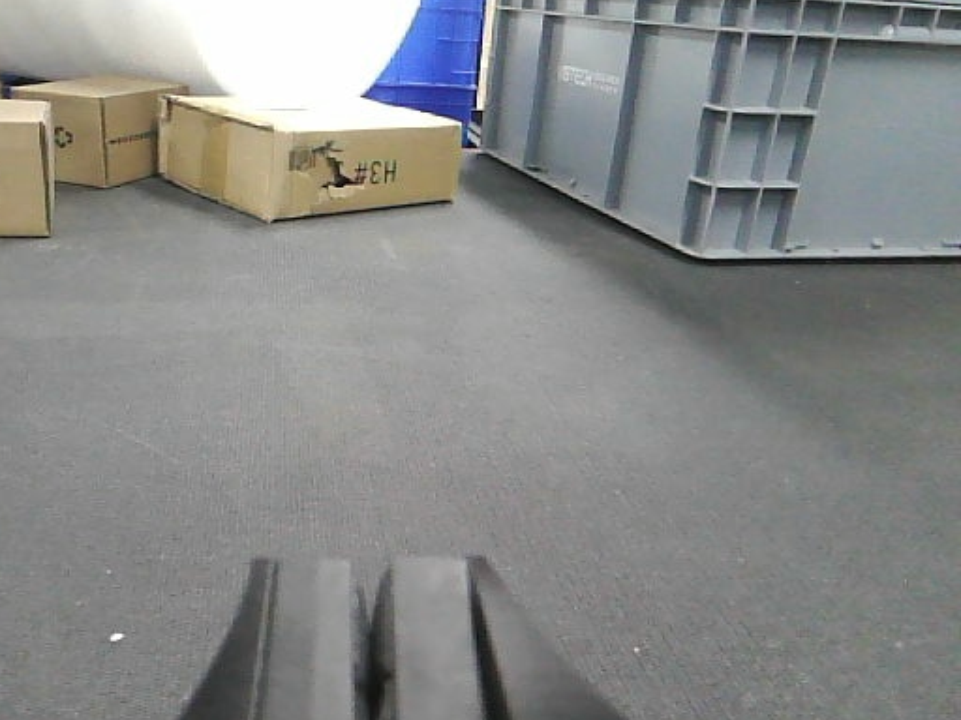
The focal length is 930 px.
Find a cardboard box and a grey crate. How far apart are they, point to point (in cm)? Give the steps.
Cardboard box: at (357, 154), depth ≈ 95.7 cm
Grey crate: at (738, 122), depth ≈ 81.6 cm
Offset in the image plane ≈ 33.2 cm
Depth offset = 95.7 - 81.6 = 14.1 cm
Total distance = √(offset in the image plane² + depth offset²) = √(33.2² + 14.1²) = 36.1 cm
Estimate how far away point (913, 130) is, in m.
0.840
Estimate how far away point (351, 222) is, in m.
0.938
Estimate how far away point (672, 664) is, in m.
0.344
